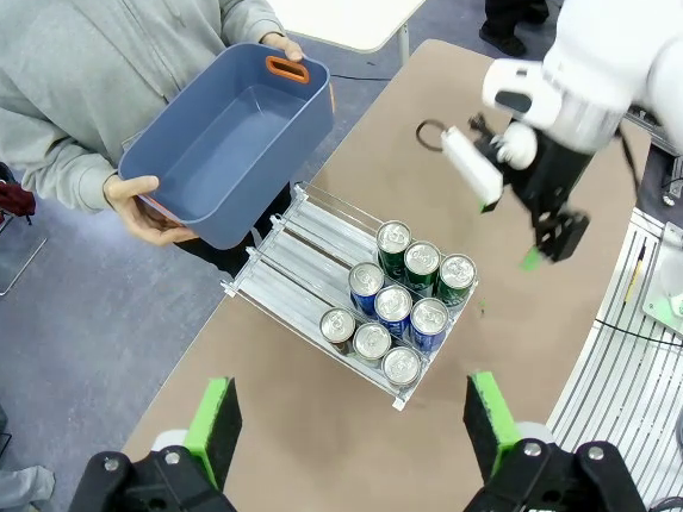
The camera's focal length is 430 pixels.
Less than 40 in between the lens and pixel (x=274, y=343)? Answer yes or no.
yes
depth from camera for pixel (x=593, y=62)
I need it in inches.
It's about 10.4 in away.
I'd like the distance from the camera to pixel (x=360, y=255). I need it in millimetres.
759 mm, roughly.
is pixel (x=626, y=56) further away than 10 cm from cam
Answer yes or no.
yes
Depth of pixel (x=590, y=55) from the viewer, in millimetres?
Somewhere near 261 mm.
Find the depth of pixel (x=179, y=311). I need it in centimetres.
I'd estimate 177.3 cm.
